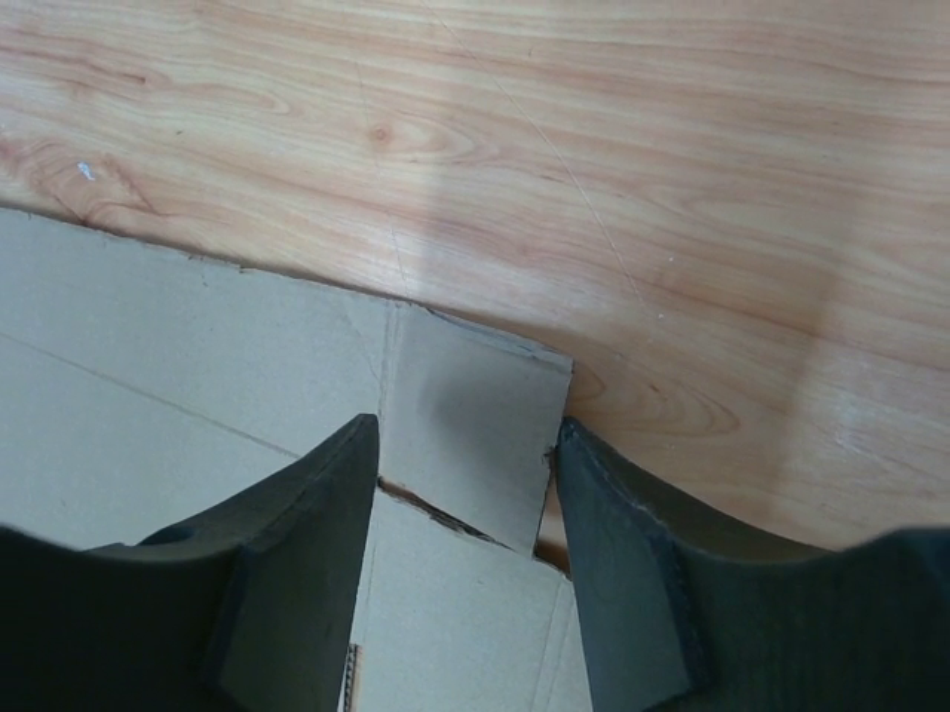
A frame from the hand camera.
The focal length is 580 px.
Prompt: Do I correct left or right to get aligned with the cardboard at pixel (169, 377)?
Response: Left

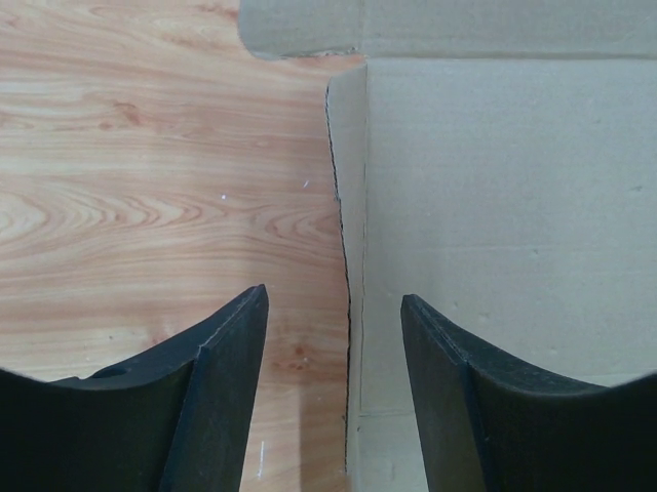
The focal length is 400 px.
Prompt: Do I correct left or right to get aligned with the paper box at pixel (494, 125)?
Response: Right

